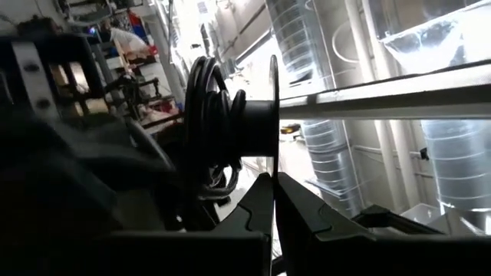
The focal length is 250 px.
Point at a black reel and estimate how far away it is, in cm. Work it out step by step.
Position in the image: (231, 126)
Endpoints: (185, 127), (278, 127)
Span in pixels = 278 − 185 = 93 px
True span ≈ 4.3 cm
Distance from the camera = focal length × true span ÷ span in pixels = 250 × 4.3 ÷ 93 = 11.6 cm
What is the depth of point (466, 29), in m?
1.139
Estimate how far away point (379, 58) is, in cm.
211.3
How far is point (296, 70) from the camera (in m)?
2.879
